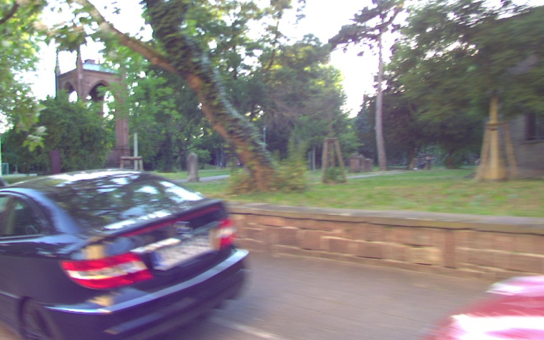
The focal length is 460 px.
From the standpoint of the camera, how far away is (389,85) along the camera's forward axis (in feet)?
146

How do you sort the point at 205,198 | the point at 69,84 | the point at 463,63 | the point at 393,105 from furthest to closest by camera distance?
the point at 393,105 > the point at 69,84 > the point at 463,63 > the point at 205,198

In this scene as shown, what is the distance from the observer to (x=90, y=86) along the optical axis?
39.6m

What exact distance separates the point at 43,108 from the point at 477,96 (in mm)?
11692

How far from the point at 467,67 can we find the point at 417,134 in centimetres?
3203

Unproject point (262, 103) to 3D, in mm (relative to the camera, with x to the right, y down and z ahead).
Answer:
(-669, -3941, 28436)

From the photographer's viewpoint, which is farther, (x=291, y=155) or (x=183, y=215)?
(x=291, y=155)

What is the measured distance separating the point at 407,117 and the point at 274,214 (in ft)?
137

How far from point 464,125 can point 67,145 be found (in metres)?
32.3

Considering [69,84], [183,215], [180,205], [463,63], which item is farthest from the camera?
[69,84]

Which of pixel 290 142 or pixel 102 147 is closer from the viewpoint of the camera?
pixel 290 142

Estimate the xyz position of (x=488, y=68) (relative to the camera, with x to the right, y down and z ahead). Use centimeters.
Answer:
(605, -280, 1438)

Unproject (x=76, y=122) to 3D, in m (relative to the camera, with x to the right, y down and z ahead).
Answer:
(-13.96, -3.33, 31.35)

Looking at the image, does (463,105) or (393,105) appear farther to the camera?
(393,105)

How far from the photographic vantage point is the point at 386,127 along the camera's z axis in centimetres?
4598

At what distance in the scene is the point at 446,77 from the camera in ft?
48.1

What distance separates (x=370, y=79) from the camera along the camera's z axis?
47.9 m

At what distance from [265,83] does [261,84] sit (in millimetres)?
1547

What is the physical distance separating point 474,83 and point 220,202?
12.1 m

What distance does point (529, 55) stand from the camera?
15.1 m

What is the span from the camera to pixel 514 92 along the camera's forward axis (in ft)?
52.4

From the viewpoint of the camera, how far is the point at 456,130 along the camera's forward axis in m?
41.8

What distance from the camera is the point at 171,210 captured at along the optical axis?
3515 mm
